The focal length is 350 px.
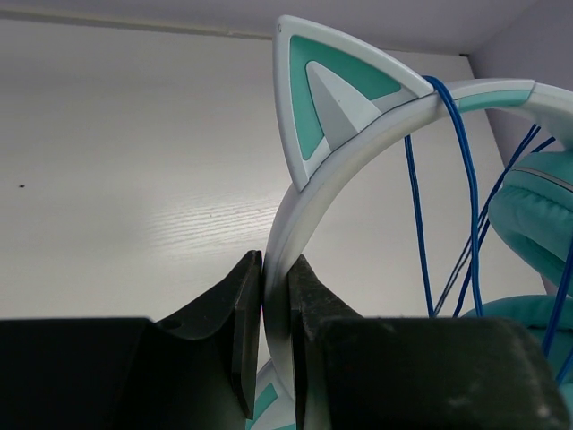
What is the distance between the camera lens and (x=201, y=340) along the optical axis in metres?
0.050

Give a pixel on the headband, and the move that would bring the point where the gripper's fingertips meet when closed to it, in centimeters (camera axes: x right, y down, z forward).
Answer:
[300, 197], offset (1.0, -2.4, -3.4)

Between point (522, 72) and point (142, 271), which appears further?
point (522, 72)

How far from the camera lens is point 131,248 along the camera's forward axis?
41.0cm

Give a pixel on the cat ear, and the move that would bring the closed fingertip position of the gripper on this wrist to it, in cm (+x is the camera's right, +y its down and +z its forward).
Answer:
(327, 90), offset (1.8, -5.6, -4.2)

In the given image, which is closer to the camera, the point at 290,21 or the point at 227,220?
the point at 290,21

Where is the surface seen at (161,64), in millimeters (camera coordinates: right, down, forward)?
(-176, -216, 481)

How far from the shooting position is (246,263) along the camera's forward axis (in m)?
0.127

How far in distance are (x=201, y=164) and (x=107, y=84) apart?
0.154 meters

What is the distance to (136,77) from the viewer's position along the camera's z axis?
0.463 meters

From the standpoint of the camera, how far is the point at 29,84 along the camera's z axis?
0.410 metres

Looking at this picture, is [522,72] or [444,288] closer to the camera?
[444,288]

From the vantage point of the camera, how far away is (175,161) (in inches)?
17.94

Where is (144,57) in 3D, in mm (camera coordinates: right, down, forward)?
(-197, -221, 474)

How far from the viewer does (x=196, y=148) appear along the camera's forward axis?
0.471 metres

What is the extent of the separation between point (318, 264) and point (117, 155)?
0.982ft

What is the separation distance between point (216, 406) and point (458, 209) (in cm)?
65.9

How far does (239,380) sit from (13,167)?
433mm

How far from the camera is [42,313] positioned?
0.362 meters
